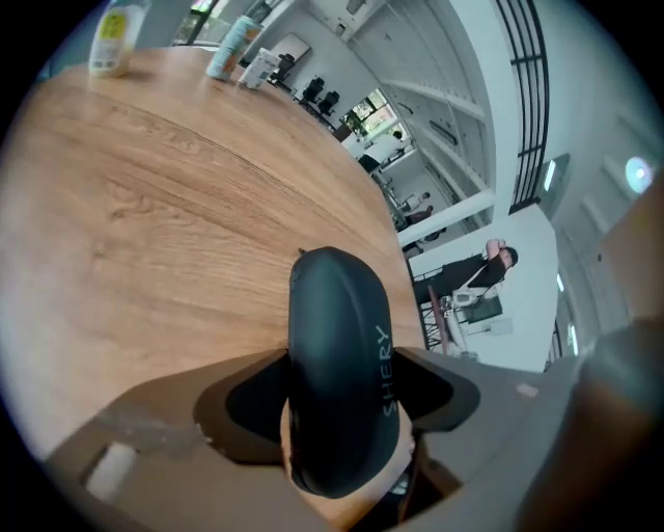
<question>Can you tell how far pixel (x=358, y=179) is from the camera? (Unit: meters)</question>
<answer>Its depth is about 0.494 meters.</answer>
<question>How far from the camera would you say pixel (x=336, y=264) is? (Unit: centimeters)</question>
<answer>I'd say 10.5 centimeters.</answer>
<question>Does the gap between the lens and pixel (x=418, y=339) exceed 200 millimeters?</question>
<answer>Yes.</answer>
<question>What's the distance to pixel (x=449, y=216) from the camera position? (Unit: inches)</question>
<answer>Maybe 100.9 inches.</answer>
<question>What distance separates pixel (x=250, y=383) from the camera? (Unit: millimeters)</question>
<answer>About 64 millimeters.</answer>
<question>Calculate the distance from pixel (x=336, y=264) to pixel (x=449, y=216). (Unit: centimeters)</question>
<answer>About 342.7 centimeters, straight-line.</answer>
